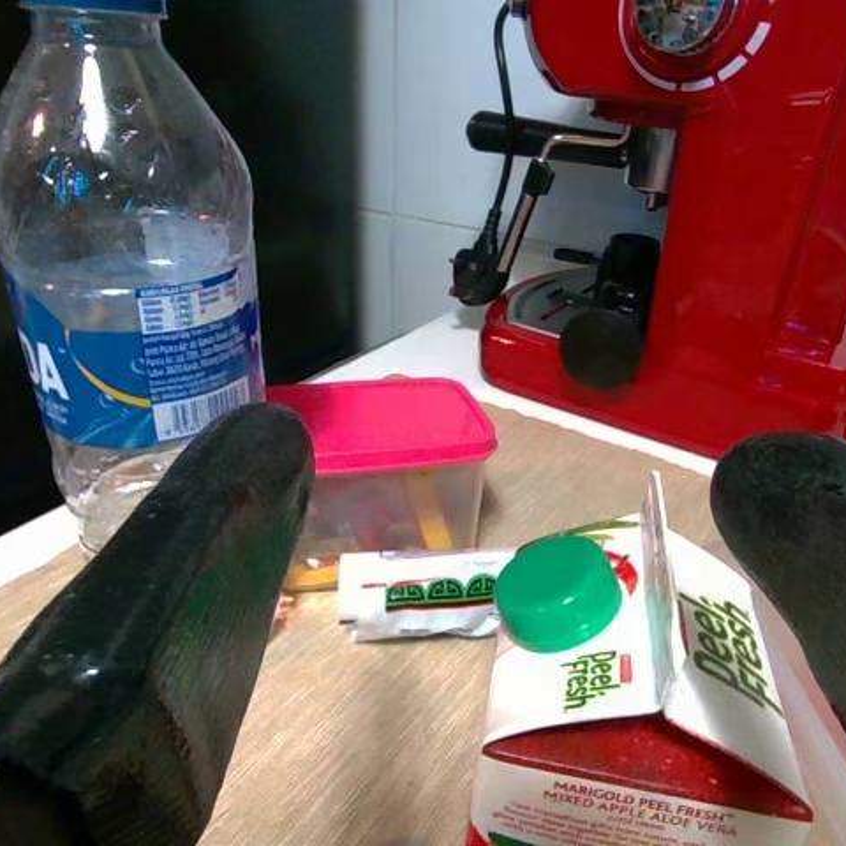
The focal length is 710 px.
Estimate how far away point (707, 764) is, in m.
0.140
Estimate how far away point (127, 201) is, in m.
0.164
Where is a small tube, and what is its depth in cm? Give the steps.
Location: (427, 591)
Edge pixels: (425, 551), (426, 636)
Apparent size = √((426 - 425)² + (636 - 551)²) = 85 px
Actual size ≈ 3.0 cm
Distance from the camera = focal length × actual size / apparent size = 710 × 3.0 / 85 = 25.1 cm
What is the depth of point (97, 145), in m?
0.161
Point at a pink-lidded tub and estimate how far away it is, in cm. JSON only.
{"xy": [374, 467], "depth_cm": 25.9}
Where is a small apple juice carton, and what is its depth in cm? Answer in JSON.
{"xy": [649, 742], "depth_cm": 14.1}
